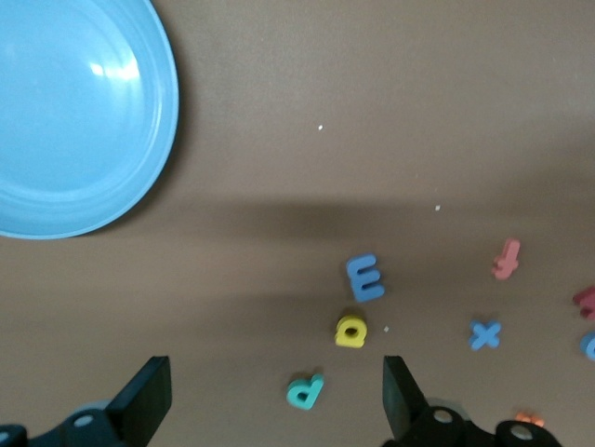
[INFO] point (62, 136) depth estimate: 24.8 centimeters
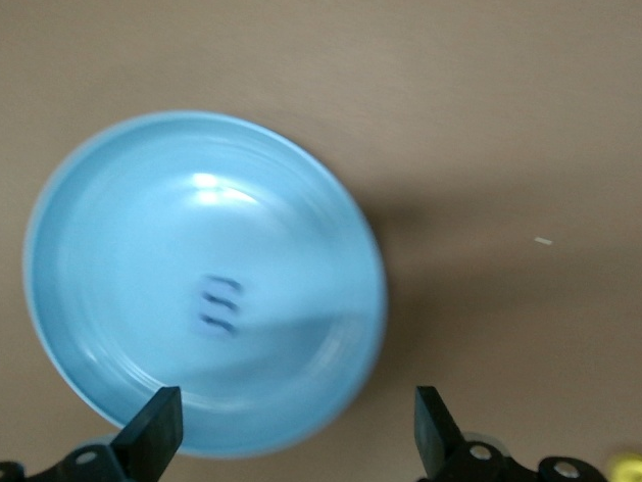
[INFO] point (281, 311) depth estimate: 23.3 centimeters
